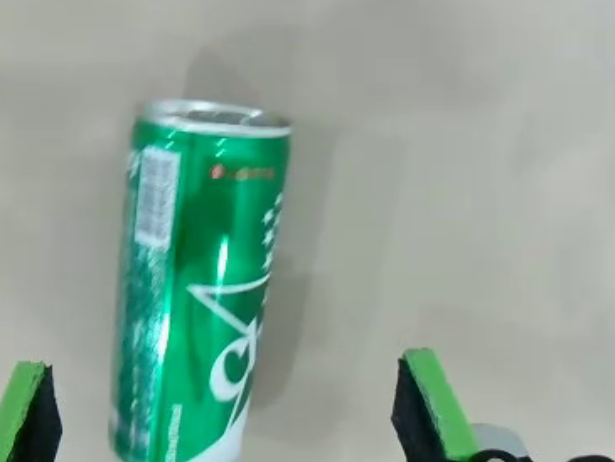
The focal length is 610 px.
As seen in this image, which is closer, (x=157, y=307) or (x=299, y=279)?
(x=157, y=307)

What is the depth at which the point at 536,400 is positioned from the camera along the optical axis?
245 mm

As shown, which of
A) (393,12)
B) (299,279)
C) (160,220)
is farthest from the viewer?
(299,279)

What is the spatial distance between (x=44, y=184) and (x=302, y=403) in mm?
139

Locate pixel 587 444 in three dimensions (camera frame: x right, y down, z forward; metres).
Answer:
(0.131, 0.098, 0.251)

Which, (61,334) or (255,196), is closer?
(255,196)

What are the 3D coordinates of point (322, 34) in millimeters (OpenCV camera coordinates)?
(6, -69, 208)

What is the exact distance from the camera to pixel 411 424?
12.9 centimetres

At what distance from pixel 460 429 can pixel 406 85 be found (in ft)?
0.437

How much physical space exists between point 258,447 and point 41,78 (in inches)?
7.06

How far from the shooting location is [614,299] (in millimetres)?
231

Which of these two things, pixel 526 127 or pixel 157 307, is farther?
pixel 526 127

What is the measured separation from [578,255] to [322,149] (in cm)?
10.9

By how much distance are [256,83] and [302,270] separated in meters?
0.072

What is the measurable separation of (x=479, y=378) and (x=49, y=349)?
18.4 centimetres

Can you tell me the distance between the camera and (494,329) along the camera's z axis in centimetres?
23.6

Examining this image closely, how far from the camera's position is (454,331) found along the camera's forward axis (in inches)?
9.33

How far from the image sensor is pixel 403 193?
0.222m

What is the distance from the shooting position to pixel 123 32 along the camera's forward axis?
0.688 feet

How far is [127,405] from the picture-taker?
19.9 centimetres

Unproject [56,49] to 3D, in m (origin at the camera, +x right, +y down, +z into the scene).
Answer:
(-0.095, -0.069, 0.212)

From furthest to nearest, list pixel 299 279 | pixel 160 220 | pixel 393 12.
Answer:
pixel 299 279
pixel 393 12
pixel 160 220

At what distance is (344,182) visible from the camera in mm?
222
